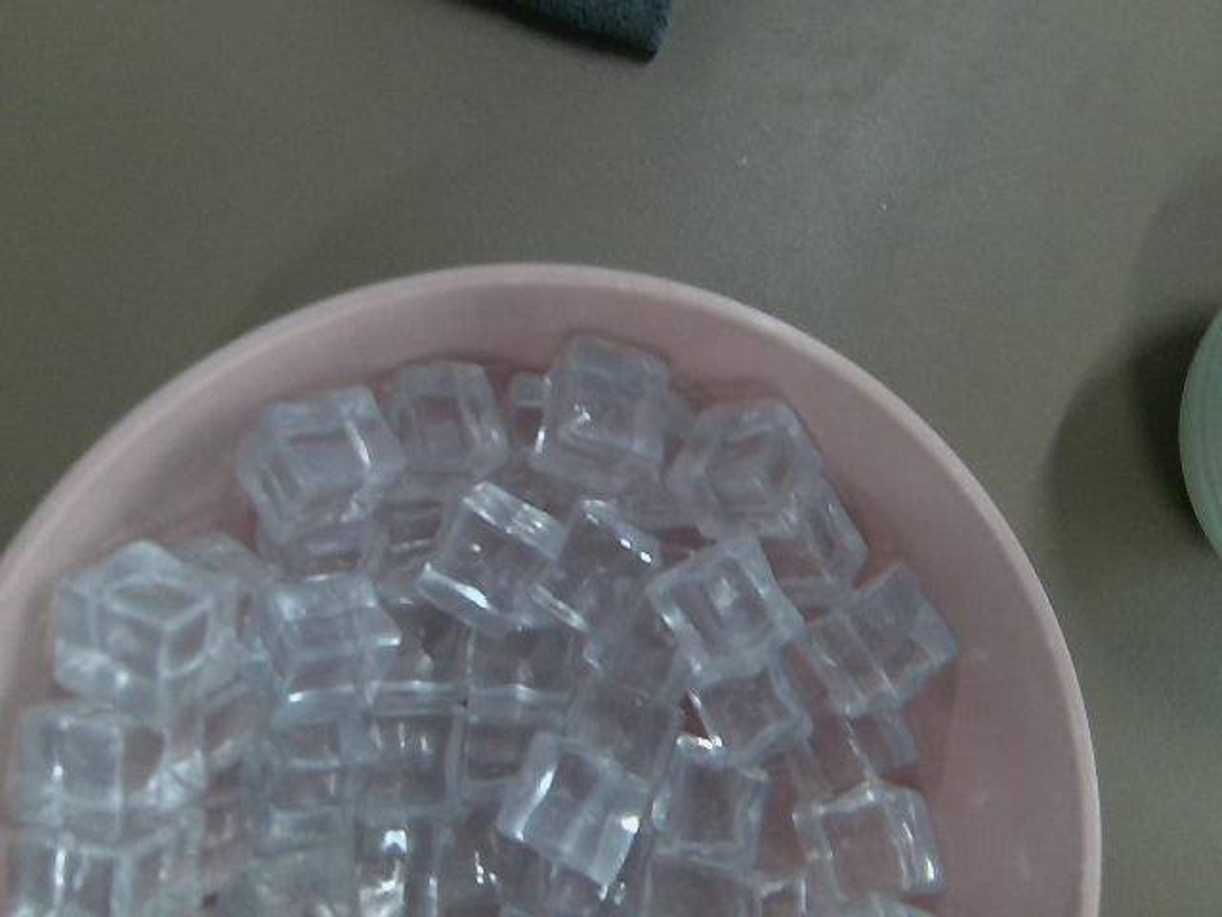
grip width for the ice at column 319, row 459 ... 30 mm
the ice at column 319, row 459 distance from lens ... 169 mm
